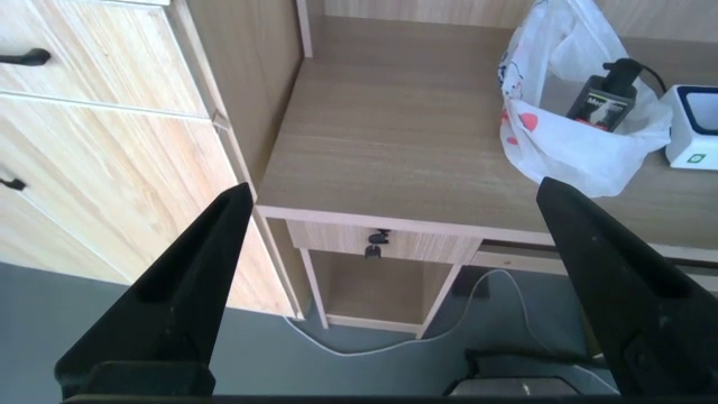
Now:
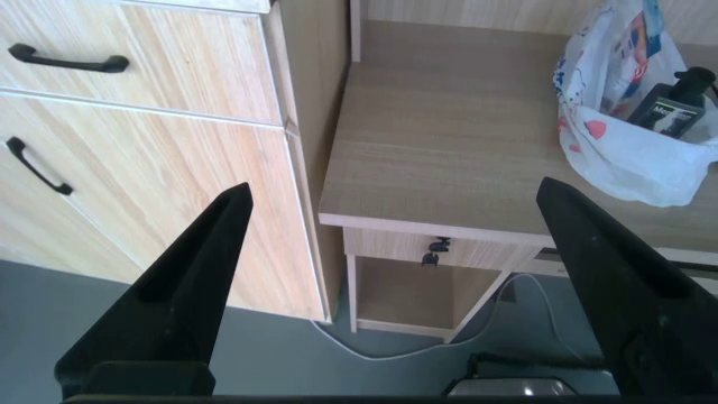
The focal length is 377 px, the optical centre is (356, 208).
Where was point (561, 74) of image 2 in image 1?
[503, 68]
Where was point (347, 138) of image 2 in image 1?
[291, 132]
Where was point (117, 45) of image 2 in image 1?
[35, 37]
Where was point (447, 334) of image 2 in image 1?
[417, 330]
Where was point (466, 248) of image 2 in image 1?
[408, 240]
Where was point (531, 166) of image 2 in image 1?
[471, 158]
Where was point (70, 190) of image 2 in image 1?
[22, 185]
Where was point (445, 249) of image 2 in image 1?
[385, 241]
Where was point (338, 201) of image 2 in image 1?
[276, 193]
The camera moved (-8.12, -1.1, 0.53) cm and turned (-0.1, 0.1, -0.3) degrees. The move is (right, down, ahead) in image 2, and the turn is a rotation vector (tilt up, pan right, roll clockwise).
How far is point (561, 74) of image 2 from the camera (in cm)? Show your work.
Match in image 1: (503, 68)
Lens distortion: small
Without the rotation = (503, 68) rotated by (0.1, -0.1, 0.3) degrees = (503, 68)
Shift in x = 503 - 561 = -58 px
Pixels from centre = 503 - 356 = 147 px
Depth = (focal length · move right - pixels from centre · move ahead) / shift = (377 · (-8.12) - 147 · 0.53) / (-58) = (-3061.24 - 77.91) / (-58) = -3139.15 / (-58) = 54.1 cm
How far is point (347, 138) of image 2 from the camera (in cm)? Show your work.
Match in image 1: (291, 132)
Lens distortion: small
Without the rotation = (291, 132) rotated by (0.1, -0.1, 0.3) degrees = (291, 131)
Shift in x = 291 - 347 = -56 px
Pixels from centre = 291 - 356 = -65 px
Depth = (focal length · move right - pixels from centre · move ahead) / shift = (377 · (-8.12) - (-65) · 0.53) / (-56) = (-3061.24 - (-34.45)) / (-56) = -3026.79 / (-56) = 54.0 cm
